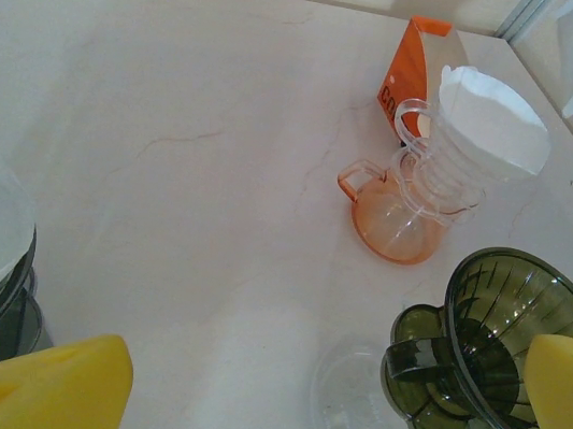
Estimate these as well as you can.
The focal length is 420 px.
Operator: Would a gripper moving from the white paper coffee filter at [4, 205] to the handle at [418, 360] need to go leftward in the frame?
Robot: no
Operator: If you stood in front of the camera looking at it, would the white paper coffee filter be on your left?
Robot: no
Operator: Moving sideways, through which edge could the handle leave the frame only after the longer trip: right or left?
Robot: left
